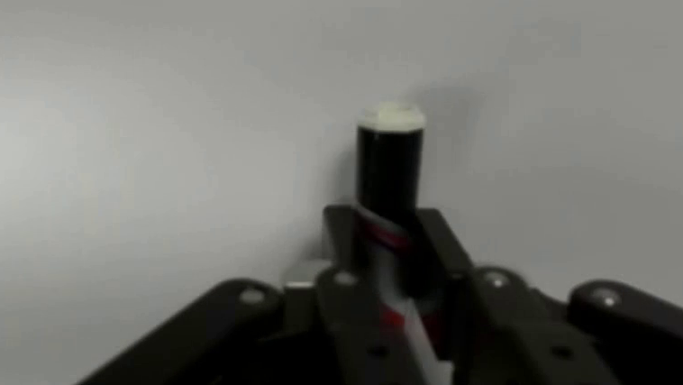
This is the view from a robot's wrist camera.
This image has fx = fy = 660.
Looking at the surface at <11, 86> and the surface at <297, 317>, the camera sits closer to the surface at <297, 317>.
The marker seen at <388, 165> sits 157 millimetres from the camera.
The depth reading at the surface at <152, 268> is 190 millimetres.
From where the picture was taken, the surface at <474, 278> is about 133 millimetres away.
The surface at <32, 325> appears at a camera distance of 199 millimetres.
